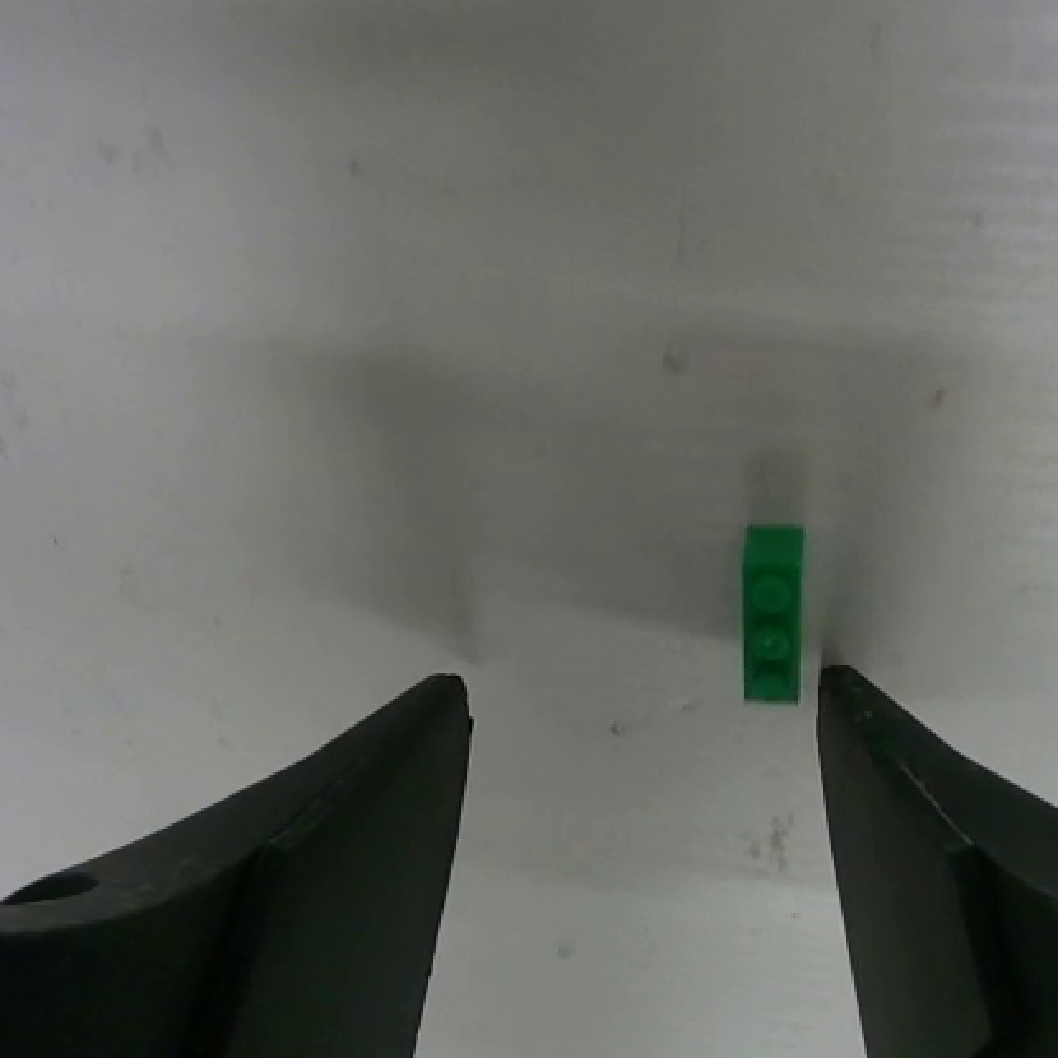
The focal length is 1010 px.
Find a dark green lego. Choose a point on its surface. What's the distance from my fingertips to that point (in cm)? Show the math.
Where the fingertips would meet: pixel (642, 691), depth ≈ 14.9 cm
Dark green lego: pixel (771, 564), depth ≈ 13.6 cm
Forward = object depth - fingertip depth = 13.6 - 14.9 = -1.3 cm
Right of the fingertips ≈ 1.8 cm
Down from the fingertips ≈ -1.9 cm
Distance = √(forward² + right² + down²) = √((-1.3)² + 1.8² + (-1.9)²) = 2.9 cm
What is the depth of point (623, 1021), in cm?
20.7
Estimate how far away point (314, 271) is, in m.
0.129
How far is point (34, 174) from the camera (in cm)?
12.7
